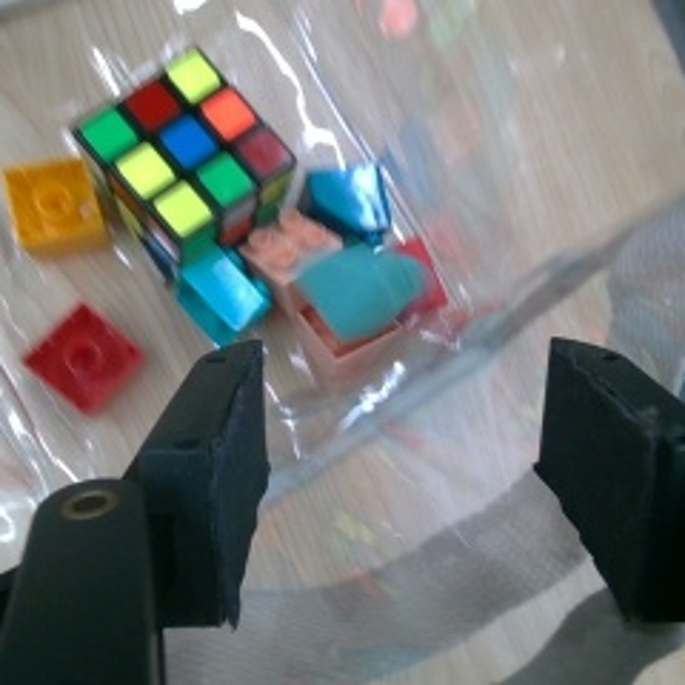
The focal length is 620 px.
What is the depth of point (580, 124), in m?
0.330
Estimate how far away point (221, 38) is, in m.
0.290
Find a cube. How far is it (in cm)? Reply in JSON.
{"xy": [184, 138], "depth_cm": 21.7}
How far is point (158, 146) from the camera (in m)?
0.215
